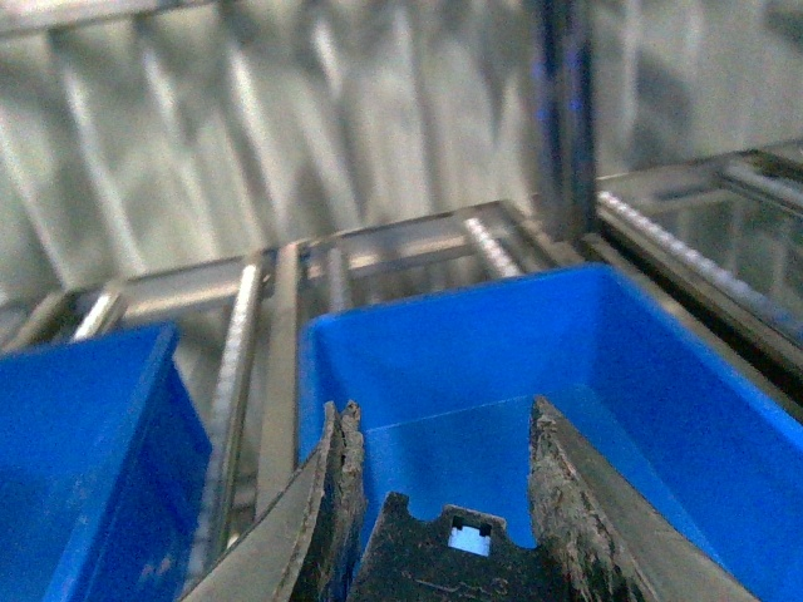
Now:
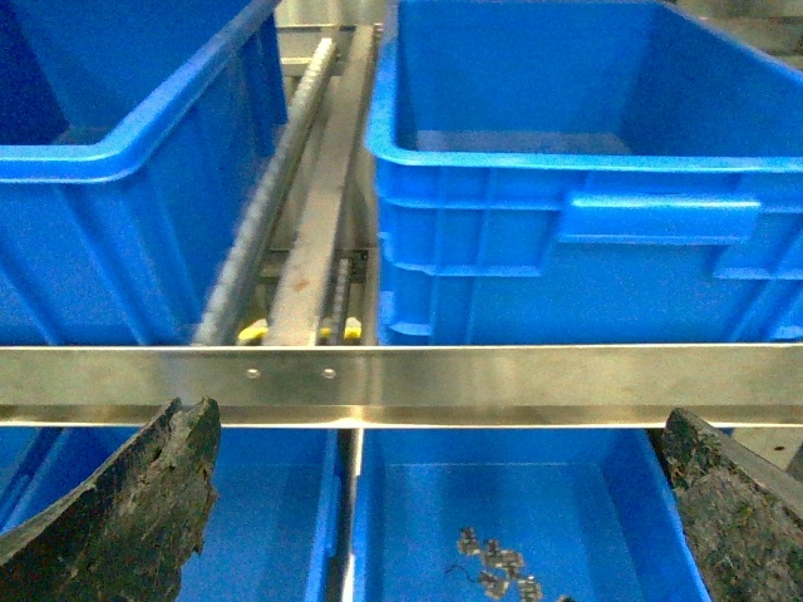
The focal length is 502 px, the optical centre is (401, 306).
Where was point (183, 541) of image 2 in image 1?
on the gripper
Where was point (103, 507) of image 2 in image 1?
on the gripper
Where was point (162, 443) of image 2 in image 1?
on the gripper
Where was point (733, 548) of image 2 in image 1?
on the gripper
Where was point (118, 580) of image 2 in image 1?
on the gripper
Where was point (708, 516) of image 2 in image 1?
on the gripper
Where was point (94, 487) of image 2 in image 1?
on the gripper
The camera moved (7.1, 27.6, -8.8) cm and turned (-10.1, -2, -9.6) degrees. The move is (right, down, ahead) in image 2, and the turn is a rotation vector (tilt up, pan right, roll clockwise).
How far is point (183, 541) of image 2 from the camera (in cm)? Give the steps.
Match in image 1: it moves with the camera, so can't triangulate
Depth by eye ≈ 8.5 cm
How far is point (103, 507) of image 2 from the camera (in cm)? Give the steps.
Match in image 1: it moves with the camera, so can't triangulate
Depth by eye ≈ 7.0 cm
